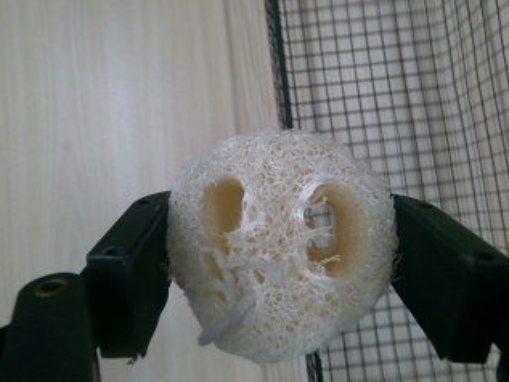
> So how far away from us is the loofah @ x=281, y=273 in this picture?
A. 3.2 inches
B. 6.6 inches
A.
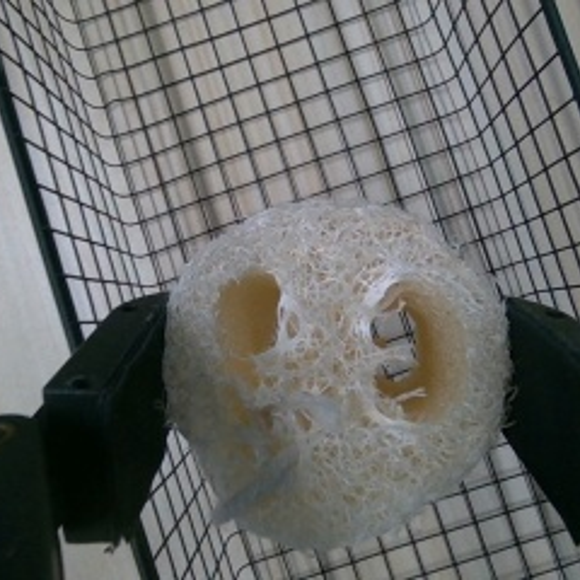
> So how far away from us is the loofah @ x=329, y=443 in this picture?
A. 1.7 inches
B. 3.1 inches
B.
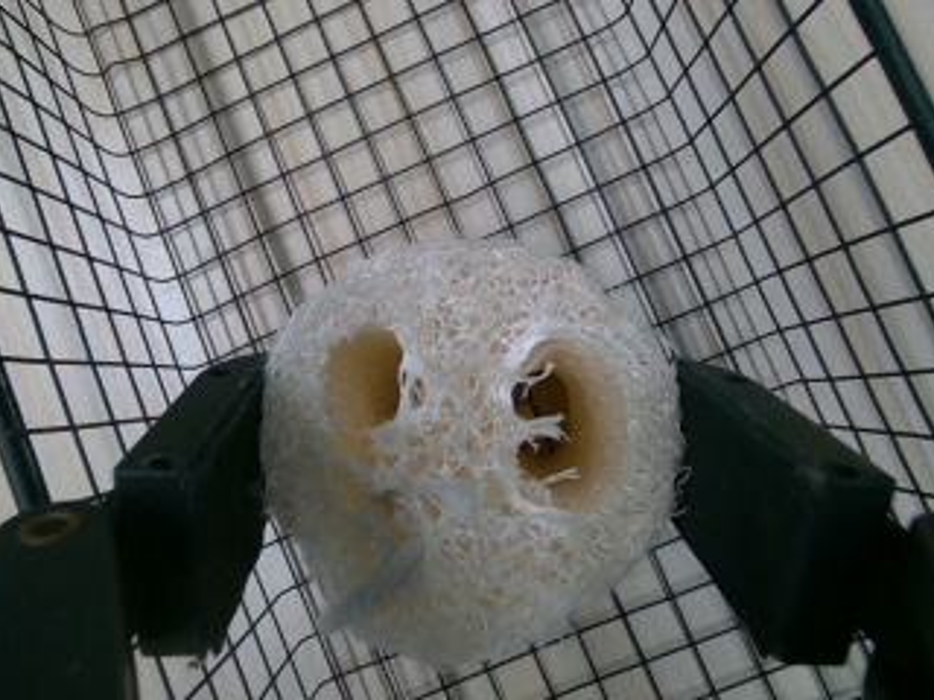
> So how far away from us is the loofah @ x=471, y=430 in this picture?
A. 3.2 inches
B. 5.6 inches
A.
